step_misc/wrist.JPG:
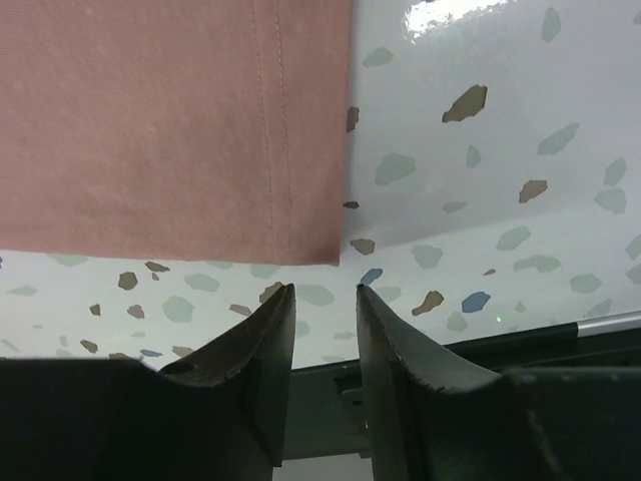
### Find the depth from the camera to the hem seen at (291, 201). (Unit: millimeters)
150 mm

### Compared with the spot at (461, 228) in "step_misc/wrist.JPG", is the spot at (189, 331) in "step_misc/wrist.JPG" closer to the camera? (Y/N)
N

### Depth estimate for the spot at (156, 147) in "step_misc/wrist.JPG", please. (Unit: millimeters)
136 mm

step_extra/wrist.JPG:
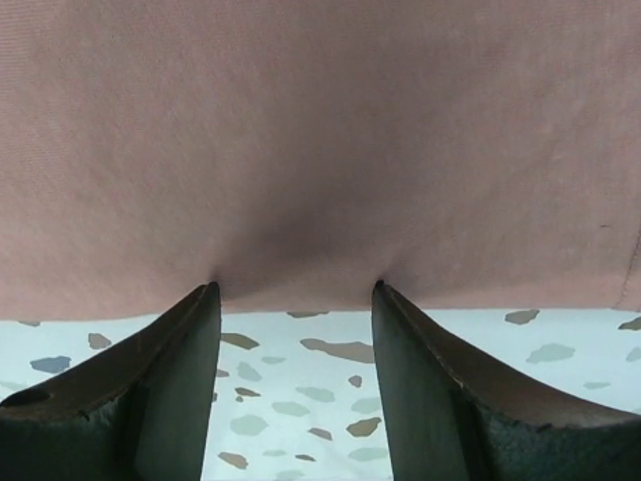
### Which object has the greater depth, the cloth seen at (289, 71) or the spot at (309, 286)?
The spot at (309, 286)

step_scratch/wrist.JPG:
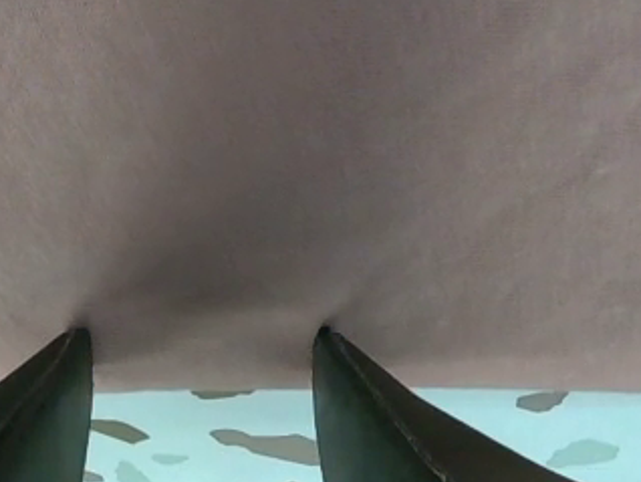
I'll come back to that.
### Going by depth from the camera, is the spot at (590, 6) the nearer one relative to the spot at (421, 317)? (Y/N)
Y

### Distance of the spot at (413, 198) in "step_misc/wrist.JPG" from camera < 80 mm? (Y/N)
N

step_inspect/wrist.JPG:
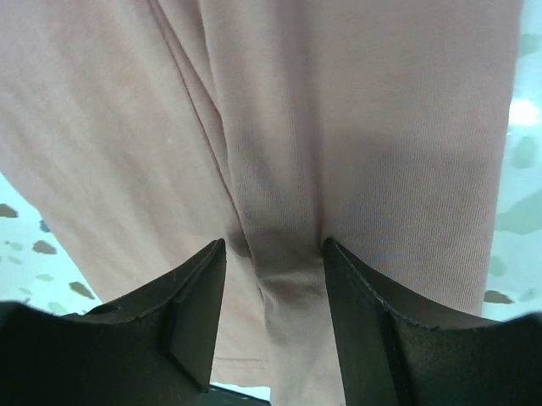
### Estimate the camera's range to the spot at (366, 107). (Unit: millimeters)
114 mm

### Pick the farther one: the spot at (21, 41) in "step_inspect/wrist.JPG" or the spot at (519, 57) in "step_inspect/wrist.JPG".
The spot at (21, 41) in "step_inspect/wrist.JPG"

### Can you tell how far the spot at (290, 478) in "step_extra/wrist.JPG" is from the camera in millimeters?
278 mm

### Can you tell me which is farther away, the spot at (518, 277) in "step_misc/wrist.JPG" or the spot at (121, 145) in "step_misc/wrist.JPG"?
The spot at (518, 277) in "step_misc/wrist.JPG"

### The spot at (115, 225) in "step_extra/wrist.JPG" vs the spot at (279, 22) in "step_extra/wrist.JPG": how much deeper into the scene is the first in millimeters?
44 mm

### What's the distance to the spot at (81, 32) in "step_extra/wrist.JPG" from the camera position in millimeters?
107 mm

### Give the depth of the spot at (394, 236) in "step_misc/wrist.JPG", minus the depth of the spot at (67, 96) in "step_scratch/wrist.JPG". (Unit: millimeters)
47 mm

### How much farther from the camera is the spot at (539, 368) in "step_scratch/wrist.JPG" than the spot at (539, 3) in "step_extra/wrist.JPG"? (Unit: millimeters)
63 mm

